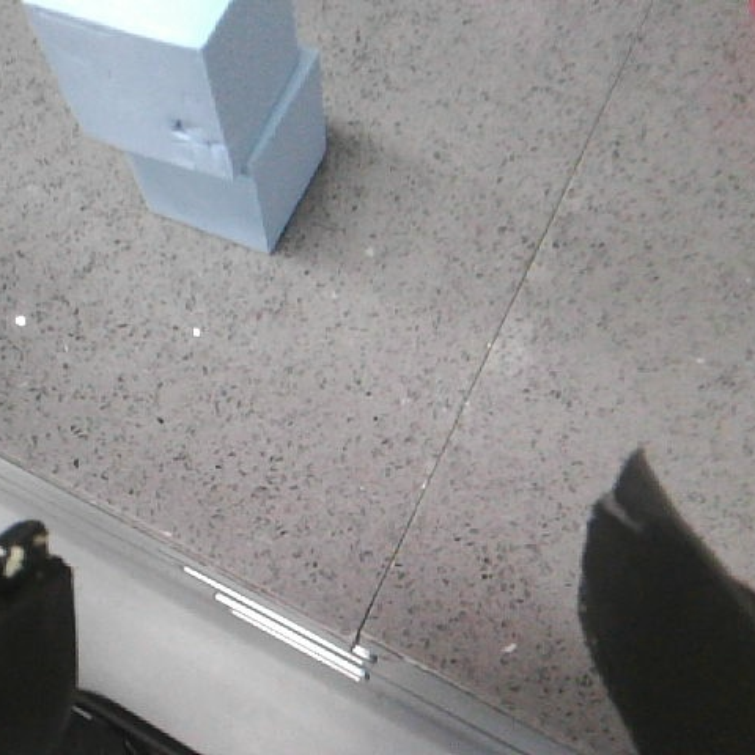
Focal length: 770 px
> In this image, how far are the gripper's fingertips from the block at pixel [175, 82]?
A: 86 mm
B: 169 mm
B
